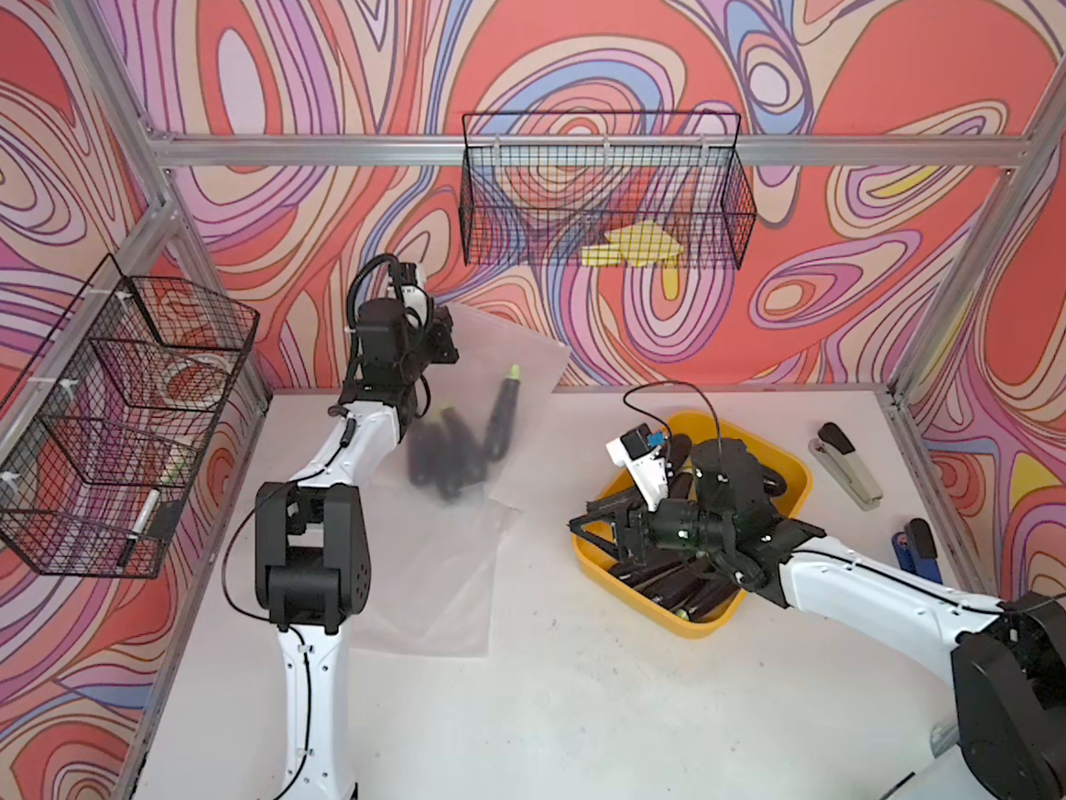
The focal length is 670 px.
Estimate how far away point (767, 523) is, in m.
0.697
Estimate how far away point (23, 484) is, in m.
0.665
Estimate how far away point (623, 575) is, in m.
0.942
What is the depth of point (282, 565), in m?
0.618
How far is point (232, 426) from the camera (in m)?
1.170
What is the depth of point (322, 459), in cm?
67.2
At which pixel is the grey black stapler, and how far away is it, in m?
(830, 449), 1.104 m
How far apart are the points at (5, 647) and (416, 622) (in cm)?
45.0
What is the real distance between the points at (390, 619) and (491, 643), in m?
0.146
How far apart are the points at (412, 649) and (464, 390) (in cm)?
42.6
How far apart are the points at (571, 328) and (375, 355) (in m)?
0.448
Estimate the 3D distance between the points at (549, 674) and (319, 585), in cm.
39.7
